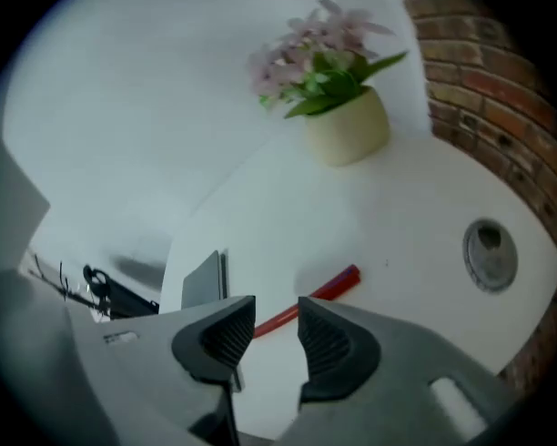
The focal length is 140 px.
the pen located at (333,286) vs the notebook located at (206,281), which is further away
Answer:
the notebook
